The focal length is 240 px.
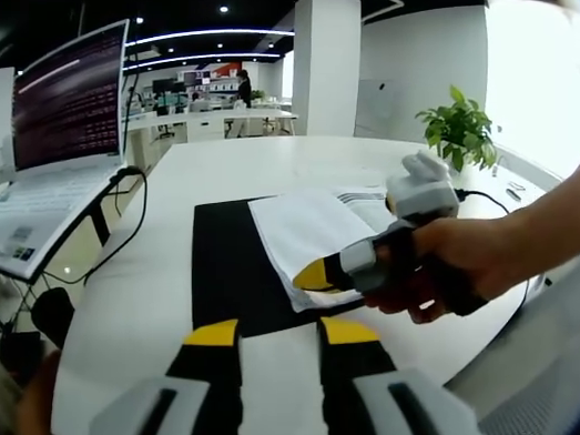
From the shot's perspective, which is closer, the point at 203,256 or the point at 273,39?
the point at 203,256

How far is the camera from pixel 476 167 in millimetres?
1045

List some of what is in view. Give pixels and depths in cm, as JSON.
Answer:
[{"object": "folder", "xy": [223, 260], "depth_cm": 32.5}]

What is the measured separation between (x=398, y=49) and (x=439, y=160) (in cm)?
367.5

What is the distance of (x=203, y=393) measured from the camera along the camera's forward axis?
54 mm

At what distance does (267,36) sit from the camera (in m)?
4.962

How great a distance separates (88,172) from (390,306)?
44.1 centimetres

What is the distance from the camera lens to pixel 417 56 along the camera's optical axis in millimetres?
2266

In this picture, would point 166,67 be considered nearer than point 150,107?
No

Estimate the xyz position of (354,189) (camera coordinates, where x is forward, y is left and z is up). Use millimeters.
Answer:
(543, -155, 67)

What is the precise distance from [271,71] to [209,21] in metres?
2.939

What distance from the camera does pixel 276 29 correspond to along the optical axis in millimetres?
4018

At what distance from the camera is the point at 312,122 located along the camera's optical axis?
9.363 feet

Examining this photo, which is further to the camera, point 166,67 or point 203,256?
point 166,67

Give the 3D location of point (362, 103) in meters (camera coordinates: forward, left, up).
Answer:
(3.502, -1.242, 1.921)

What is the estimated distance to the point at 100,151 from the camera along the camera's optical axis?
0.267 m

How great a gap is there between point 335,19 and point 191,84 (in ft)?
11.101

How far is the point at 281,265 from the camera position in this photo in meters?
0.318
